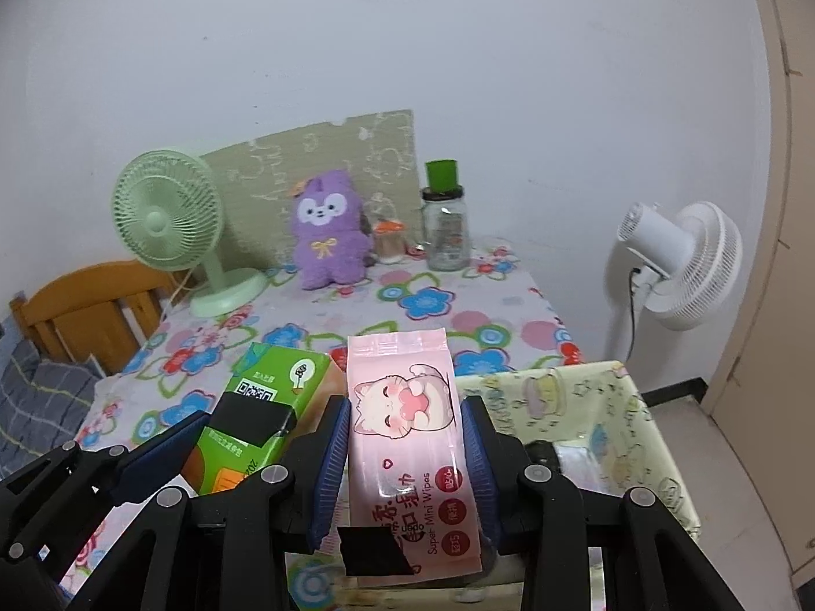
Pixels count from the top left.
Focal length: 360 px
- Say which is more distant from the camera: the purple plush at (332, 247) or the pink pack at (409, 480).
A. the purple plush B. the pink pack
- A. the purple plush
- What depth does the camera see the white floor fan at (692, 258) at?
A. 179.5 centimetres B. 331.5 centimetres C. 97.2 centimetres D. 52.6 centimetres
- D. 52.6 centimetres
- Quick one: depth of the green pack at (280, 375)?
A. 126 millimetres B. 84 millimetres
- A. 126 millimetres
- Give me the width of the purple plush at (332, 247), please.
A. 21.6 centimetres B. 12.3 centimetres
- B. 12.3 centimetres
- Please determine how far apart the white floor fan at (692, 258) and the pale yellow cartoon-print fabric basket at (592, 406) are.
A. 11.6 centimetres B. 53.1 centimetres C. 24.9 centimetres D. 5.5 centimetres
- B. 53.1 centimetres
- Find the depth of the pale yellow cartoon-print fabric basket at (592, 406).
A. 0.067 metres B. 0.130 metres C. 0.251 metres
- C. 0.251 metres
